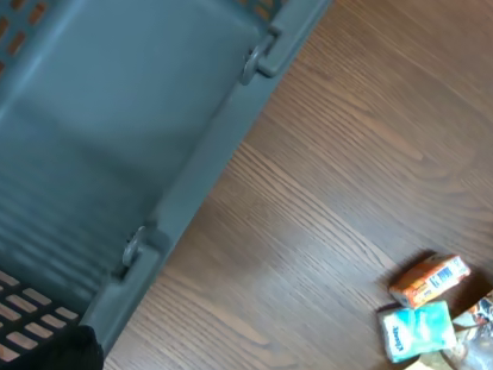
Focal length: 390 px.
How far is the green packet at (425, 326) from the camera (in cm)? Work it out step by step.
Actual size ≈ 7.5 cm
Edges: (385, 337), (450, 321)
Apparent size = sqrt((450 - 385)^2 + (337 - 321)^2) = 67 px
Depth = focal length * actual size / apparent size = 390 * 7.5 / 67 = 43.7 cm
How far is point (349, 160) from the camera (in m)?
0.457
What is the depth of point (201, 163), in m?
0.173
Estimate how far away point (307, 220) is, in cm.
44.9
